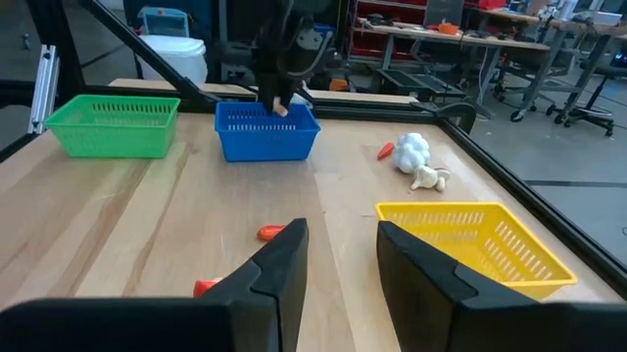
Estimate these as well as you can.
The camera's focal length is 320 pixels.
If I'm looking through this camera, how far away is the spot at pixel x=341, y=266?
Options: 9.1 cm | 62.2 cm | 17.3 cm | 32.8 cm
32.8 cm
How much distance separates the camera from the spot at pixel x=376, y=172?
Options: 49.8 cm | 96.6 cm
49.8 cm
Given the spot at pixel x=418, y=154 and the spot at pixel x=282, y=234, return the one farther from the camera.
Options: the spot at pixel x=418, y=154 | the spot at pixel x=282, y=234
the spot at pixel x=418, y=154
Estimate the camera's range to the spot at pixel x=404, y=90.
Options: 131.2 cm | 208.2 cm | 330.5 cm
208.2 cm
What's the camera's distance to the spot at pixel x=223, y=76?
Options: 125.1 cm | 29.7 cm | 61.0 cm | 256.6 cm
256.6 cm
